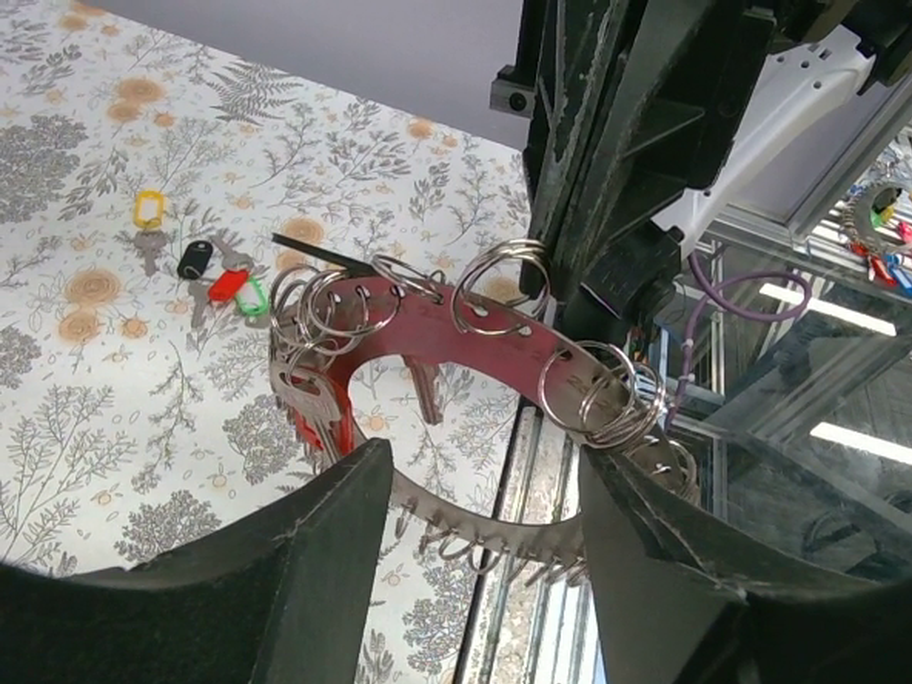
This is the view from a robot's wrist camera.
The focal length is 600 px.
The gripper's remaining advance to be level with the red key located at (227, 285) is 30.9 cm.
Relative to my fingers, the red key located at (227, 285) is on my left.
